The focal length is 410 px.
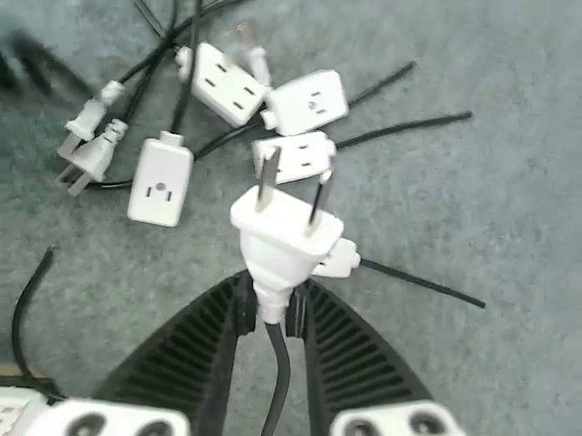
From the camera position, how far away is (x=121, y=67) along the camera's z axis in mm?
258

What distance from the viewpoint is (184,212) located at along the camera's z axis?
27.6 centimetres

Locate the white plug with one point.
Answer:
(283, 239)

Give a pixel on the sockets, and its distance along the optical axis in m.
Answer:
[308,102], 0.276 m

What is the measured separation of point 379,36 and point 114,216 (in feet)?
0.758

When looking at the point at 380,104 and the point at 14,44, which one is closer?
the point at 14,44

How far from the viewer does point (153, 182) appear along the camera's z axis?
0.246 metres

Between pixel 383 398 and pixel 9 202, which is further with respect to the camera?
pixel 9 202

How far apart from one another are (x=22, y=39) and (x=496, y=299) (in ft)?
1.317

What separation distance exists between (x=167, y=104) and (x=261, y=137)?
0.065m

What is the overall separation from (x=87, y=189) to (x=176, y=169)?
59 mm

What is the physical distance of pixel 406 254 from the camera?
0.332 meters

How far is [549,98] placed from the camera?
37.6cm

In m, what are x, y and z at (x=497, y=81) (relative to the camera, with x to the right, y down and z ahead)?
(0.169, -0.118, 0.354)

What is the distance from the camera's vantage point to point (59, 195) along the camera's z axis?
25.2 cm

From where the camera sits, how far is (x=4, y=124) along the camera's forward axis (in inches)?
9.47

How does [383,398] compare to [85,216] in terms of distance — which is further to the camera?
[85,216]

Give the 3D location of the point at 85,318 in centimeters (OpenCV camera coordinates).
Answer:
(-13.7, 6.3, 26.2)

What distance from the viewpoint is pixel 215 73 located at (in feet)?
0.850
